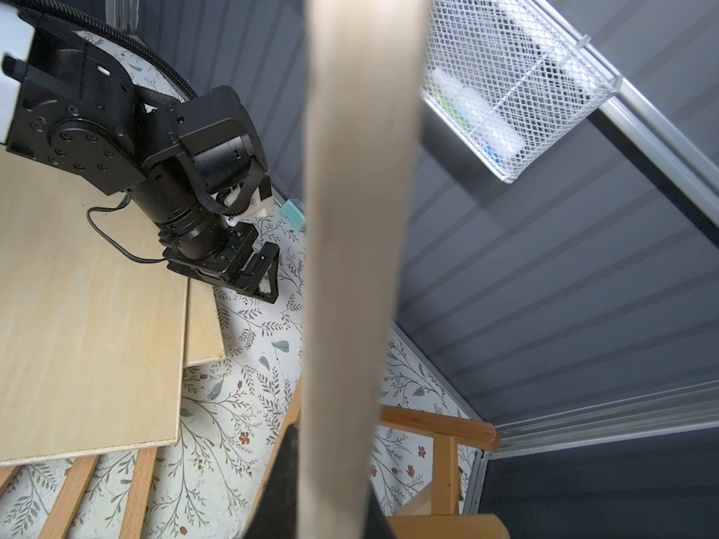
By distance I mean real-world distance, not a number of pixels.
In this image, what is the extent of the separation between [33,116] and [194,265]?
169 millimetres

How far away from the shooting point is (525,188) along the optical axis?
0.46 meters

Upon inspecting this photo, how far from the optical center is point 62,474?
0.903 ft

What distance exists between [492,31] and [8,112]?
0.41 m

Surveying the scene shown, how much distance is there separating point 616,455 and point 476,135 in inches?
19.22

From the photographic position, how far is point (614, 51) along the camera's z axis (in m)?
0.36

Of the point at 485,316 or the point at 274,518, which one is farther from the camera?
the point at 485,316

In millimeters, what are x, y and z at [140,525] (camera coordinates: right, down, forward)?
(-213, 232, 277)

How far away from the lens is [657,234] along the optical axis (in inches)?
16.69

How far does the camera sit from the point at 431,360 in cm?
66.3

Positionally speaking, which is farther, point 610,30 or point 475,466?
point 475,466

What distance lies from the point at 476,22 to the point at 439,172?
0.19 metres

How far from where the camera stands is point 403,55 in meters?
0.04

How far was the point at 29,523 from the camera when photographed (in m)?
0.25

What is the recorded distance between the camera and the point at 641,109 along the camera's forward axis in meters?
0.37

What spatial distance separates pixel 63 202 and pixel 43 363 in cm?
20.1

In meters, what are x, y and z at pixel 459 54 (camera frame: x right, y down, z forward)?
(0.107, -0.221, 0.354)

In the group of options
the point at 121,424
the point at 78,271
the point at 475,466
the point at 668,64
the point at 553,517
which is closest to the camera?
the point at 121,424

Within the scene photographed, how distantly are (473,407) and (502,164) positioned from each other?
490 mm

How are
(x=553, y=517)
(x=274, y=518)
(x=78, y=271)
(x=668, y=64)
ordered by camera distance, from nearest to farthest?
(x=274, y=518), (x=78, y=271), (x=668, y=64), (x=553, y=517)

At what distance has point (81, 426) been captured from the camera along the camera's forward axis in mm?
254

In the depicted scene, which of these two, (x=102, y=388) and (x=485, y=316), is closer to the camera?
(x=102, y=388)

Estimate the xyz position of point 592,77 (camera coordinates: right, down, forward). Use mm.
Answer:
(227, -177, 333)
